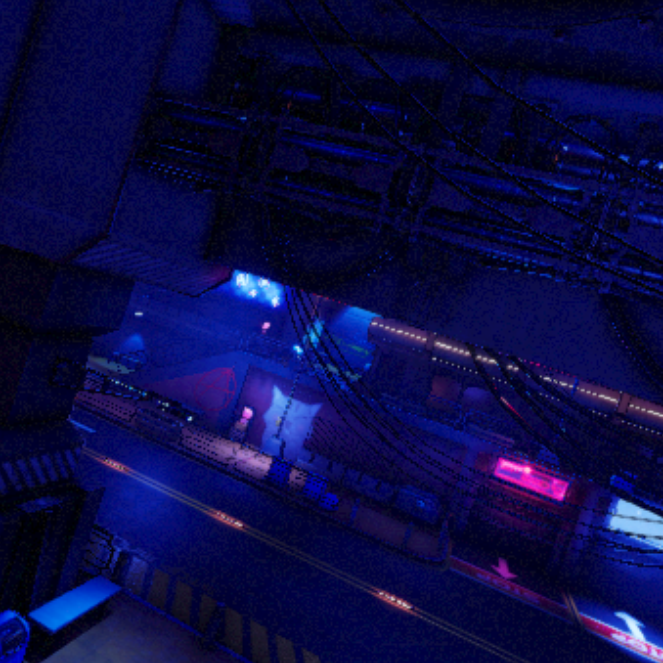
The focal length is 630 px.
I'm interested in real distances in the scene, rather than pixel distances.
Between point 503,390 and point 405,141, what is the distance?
99.0ft

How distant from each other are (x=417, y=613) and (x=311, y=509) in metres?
7.11

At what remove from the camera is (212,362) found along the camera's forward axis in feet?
115

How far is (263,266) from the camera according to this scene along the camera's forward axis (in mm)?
13741

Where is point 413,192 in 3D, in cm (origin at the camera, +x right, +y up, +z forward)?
(114, 207, 952)

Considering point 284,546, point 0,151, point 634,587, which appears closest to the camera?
point 0,151

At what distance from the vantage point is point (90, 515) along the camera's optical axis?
13.5 metres

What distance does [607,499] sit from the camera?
1223 inches

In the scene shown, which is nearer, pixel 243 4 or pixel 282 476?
pixel 243 4

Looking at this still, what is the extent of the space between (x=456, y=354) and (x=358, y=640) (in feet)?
71.8

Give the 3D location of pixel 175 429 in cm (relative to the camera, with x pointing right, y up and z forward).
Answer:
(-754, -461, 2901)

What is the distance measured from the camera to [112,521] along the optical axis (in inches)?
744

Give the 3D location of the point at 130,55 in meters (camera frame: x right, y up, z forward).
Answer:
(-3.36, 4.59, 9.85)

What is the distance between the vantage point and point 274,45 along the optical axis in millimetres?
11434

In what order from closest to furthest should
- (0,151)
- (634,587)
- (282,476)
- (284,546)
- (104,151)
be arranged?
(0,151), (104,151), (284,546), (282,476), (634,587)

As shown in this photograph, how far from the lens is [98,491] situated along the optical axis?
44.5 ft

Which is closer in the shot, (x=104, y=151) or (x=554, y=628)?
(x=104, y=151)

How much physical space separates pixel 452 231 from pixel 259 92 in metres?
5.31

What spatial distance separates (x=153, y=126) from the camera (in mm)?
10226

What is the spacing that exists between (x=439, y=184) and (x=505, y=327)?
14.3 ft

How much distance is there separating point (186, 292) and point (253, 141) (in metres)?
6.16

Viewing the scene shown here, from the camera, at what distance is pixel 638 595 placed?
3118 cm

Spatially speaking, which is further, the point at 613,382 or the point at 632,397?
the point at 632,397
